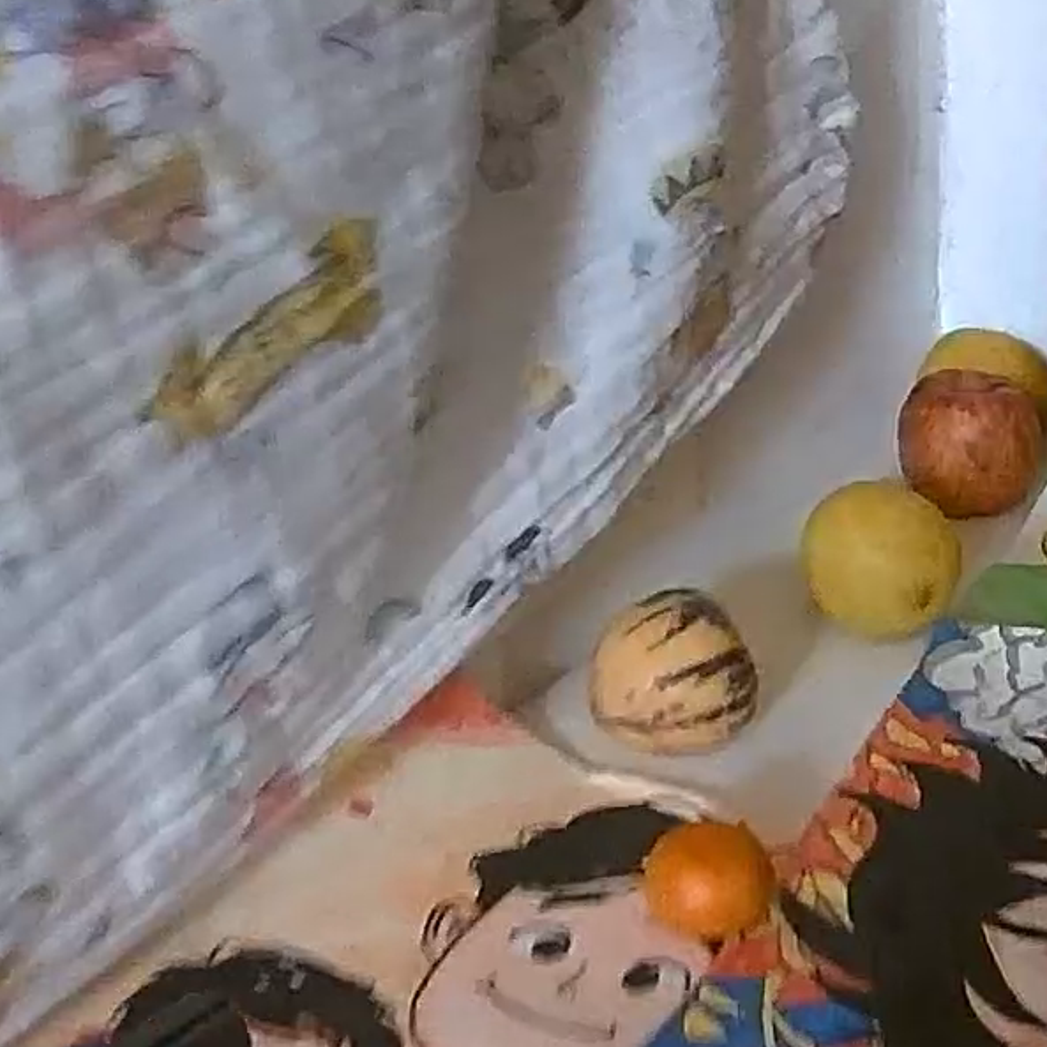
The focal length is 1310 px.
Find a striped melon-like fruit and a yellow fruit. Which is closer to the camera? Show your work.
Striped melon-like fruit: pixel (671, 671), depth ≈ 40.0 cm
Yellow fruit: pixel (878, 544), depth ≈ 45.7 cm
Depths: 40.0 < 45.7
Closer: striped melon-like fruit
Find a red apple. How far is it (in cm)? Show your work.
Pixel: (975, 440)
Endpoints: (897, 444), (1044, 444)
Span in the image = 1044 - 897 = 147 px
True span ≈ 6.5 cm
Depth = focal length · true span / span in the image = 1310 · 6.5 / 147 = 57.9 cm
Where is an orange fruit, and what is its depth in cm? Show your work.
Pixel: (710, 880)
Endpoints: (643, 881), (774, 881)
Span in the image = 774 - 643 = 131 px
True span ≈ 3.5 cm
Depth = focal length · true span / span in the image = 1310 · 3.5 / 131 = 35.0 cm
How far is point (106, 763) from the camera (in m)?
0.281
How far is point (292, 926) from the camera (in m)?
0.353
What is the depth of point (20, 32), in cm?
20.8
